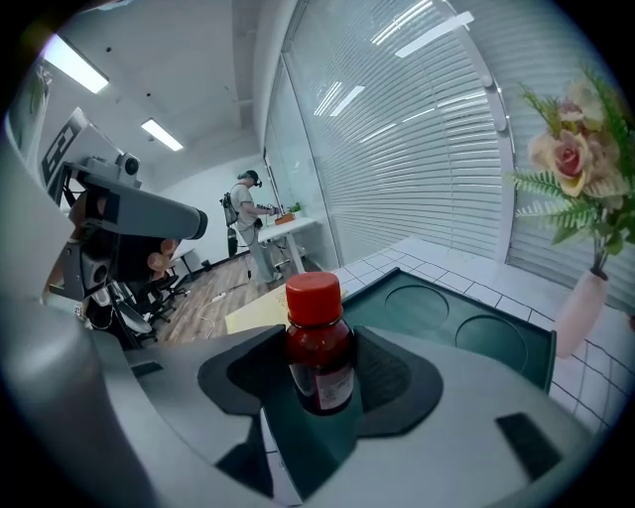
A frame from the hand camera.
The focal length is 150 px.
[request] Check whether the spot at <216, 188> lies at a greater depth than the spot at <408, 265>. Answer yes or no.
[reply] yes
[request] From where this photo was taken, how far away is the spot at <241, 124>?
[reply] The distance between the camera and the spot at <241, 124> comes out to 121.1 inches.
[request] Depth of the spot at <336, 156> from the viewer?
[reply] The spot at <336, 156> sits 31.8 inches from the camera.
[request] Can you tell if the spot at <211, 281> is closer to the camera than the spot at <368, 155>? Answer yes or no.
[reply] no
[request] Is the separation between the spot at <440, 246> and the camera under 9 inches? Answer yes or no.
[reply] no
[request] What's the spatial distance between the spot at <336, 156> and the spot at <211, 281>?
[reply] The spot at <336, 156> and the spot at <211, 281> are 131.3 inches apart.
[request] Measure how far the spot at <440, 246> and the spot at <241, 124> are from each other.
[reply] The straight-line distance between the spot at <440, 246> and the spot at <241, 124> is 199.1 inches.
